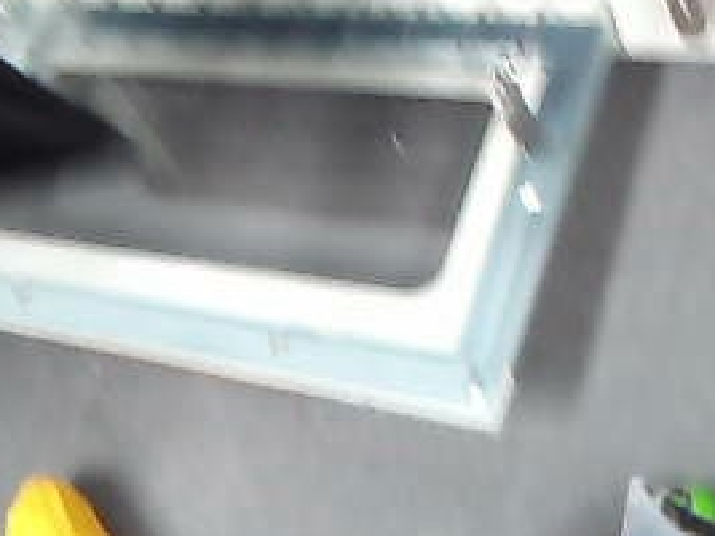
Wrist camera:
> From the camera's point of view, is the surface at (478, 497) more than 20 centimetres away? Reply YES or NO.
YES.
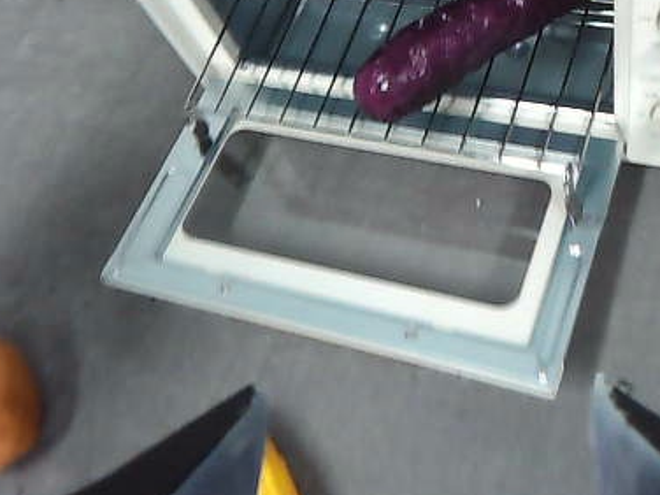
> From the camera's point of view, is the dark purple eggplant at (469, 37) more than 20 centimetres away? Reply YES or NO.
YES.
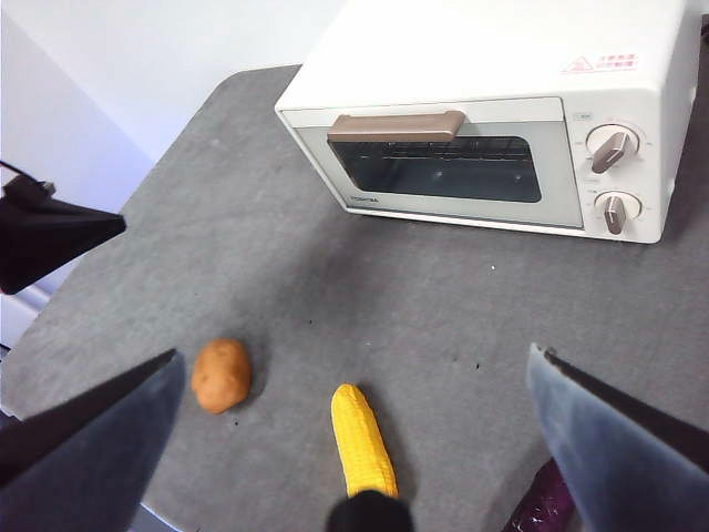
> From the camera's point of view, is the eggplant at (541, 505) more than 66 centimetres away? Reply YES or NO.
NO.
